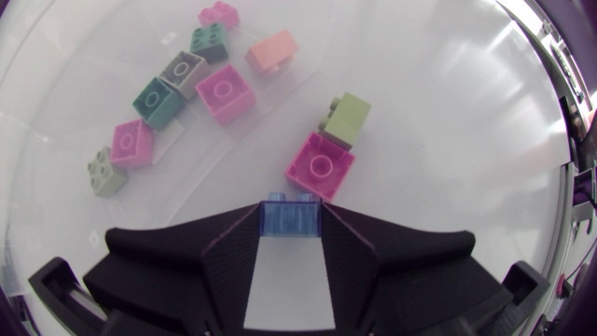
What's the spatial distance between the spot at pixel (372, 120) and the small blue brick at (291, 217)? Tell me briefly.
Roughly 9.8 centimetres in a straight line.
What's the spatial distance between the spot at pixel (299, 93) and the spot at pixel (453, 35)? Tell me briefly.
Roughly 24.3 centimetres in a straight line.
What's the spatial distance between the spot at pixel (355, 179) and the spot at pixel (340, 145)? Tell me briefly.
Roughly 3.3 centimetres in a straight line.
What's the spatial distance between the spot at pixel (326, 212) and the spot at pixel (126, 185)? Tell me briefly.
Roughly 16.5 centimetres in a straight line.
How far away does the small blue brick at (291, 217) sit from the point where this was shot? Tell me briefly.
10.1 centimetres from the camera.
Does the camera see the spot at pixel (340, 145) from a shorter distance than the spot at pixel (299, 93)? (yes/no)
yes
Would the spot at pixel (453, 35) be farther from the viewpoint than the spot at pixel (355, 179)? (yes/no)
yes
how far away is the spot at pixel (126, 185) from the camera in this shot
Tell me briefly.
Around 14.1 centimetres.
